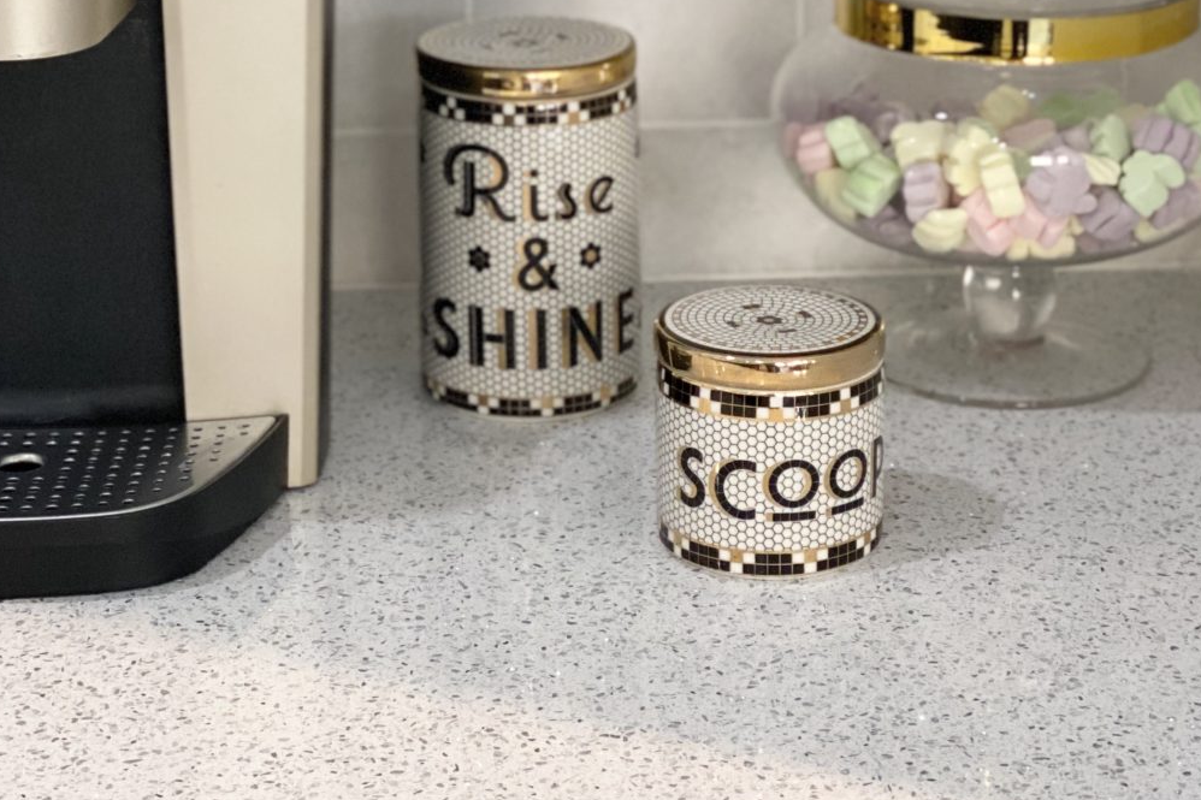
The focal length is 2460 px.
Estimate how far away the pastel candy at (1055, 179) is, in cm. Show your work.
Edge pixels: (1023, 183), (1091, 183)
Real span ≈ 3.1 cm
Span in the image = 1091 - 1023 = 68 px
Distance from the camera = focal length * real span / span in the image = 2460 * 3.1 / 68 = 112.1 cm
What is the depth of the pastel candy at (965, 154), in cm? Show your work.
Edge pixels: (977, 121), (956, 195)
Real span ≈ 3.5 cm
Span in the image = sqrt((977 - 956)^2 + (195 - 121)^2) = 77 px
Distance from the camera = focal length * real span / span in the image = 2460 * 3.5 / 77 = 111.8 cm
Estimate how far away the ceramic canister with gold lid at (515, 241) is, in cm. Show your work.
Edge pixels: (525, 17), (533, 416)
Real span ≈ 18.9 cm
Span in the image = sqrt((533 - 525)^2 + (416 - 17)^2) = 399 px
Distance from the camera = focal length * real span / span in the image = 2460 * 18.9 / 399 = 116.5 cm
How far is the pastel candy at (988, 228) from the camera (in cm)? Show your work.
Edge pixels: (964, 201), (1009, 248)
Real span ≈ 3.0 cm
Span in the image = sqrt((1009 - 964)^2 + (248 - 201)^2) = 65 px
Distance from the camera = focal length * real span / span in the image = 2460 * 3.0 / 65 = 113.5 cm
